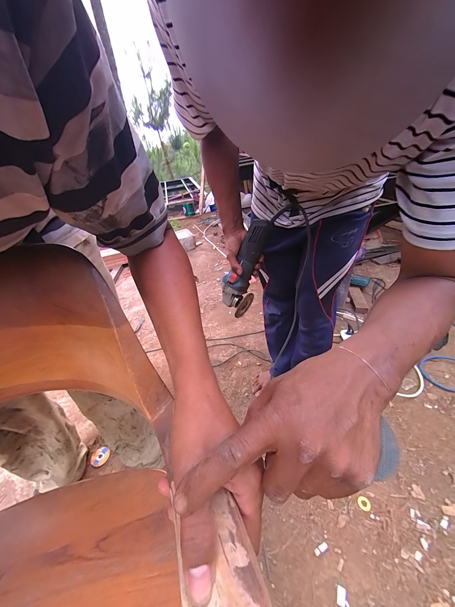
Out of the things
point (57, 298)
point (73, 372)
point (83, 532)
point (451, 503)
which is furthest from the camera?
point (451, 503)

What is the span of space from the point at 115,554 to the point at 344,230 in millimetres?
741

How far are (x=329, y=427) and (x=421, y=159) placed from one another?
1.061 ft

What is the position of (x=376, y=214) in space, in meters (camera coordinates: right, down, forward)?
(1.322, -0.794, 1.973)

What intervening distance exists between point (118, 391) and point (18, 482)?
99.3cm

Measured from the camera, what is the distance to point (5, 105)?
0.12 meters

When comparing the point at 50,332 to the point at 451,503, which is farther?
the point at 451,503

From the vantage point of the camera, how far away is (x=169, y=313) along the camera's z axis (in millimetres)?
252

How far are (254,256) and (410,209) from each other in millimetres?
347

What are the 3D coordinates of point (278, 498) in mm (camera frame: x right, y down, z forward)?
(36, 139, 158)

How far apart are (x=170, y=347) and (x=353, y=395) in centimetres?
17.4

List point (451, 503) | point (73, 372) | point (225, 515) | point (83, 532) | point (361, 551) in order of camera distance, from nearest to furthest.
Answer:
point (225, 515) → point (73, 372) → point (83, 532) → point (361, 551) → point (451, 503)

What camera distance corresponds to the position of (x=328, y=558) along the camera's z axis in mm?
579

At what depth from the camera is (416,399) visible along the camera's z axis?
904 millimetres

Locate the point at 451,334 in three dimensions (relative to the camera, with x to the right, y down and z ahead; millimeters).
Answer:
(1180, 165, 1170)

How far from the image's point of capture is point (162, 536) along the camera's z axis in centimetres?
32.2

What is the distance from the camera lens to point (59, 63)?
12.8 cm

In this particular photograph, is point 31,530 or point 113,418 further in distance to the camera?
point 113,418

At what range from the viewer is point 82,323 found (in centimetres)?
24.7

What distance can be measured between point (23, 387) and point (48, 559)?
10.14 inches

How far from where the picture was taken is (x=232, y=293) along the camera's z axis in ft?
2.08

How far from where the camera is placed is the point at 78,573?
0.31 metres

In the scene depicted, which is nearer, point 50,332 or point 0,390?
point 50,332
